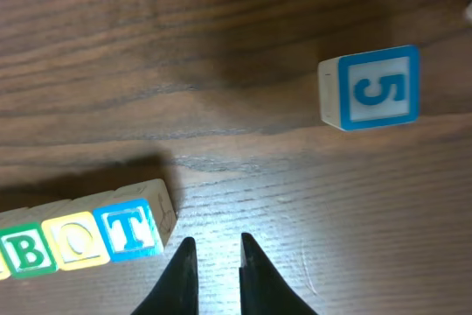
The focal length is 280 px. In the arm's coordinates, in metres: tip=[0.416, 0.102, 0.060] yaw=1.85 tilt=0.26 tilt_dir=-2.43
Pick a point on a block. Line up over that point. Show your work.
Block: at (367, 80)
Where the gripper would land: (224, 194)
Gap right in the image ≈ 0.058 m
Gap up in the image ≈ 0.061 m
Image right, in the arm's axes = (cos(yaw), sin(yaw)) = (cos(1.85), sin(1.85)) = (-0.276, 0.961)
Image up, in the arm's axes = (-sin(yaw), cos(yaw)) = (-0.961, -0.276)
Move = gap right · image right + gap up · image up = 0.058 · (-0.276, 0.961) + 0.061 · (-0.961, -0.276) = (-0.075, 0.039) m
New position = tip + move = (0.416, 0.102) + (-0.075, 0.039) = (0.341, 0.141) m
Distance to move = √((-0.075)² + 0.039²) = 0.085 m
Already lined up (within 0.02 m)? 0.085 ≥ 0.02, so no
